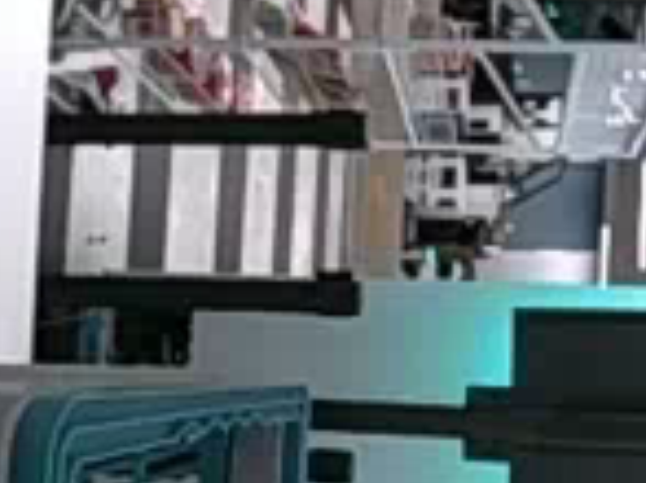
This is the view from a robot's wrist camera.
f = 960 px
Is the distance from the camera to the point at (x=340, y=182) smaller than the distance from the camera to the point at (x=195, y=32)? Answer yes or no.
No.
Which one is deeper in the image, the point at (x=582, y=85) or the point at (x=472, y=208)?
Measured from the camera, the farther of the point at (x=472, y=208) and the point at (x=582, y=85) is the point at (x=472, y=208).
For this image, is the point at (x=208, y=472) less than 0.4 m away from the camera? Answer yes or no.
No.
What's the range from the camera to the point at (x=533, y=252)?
The camera sees the point at (x=533, y=252) at a depth of 5.5 m.
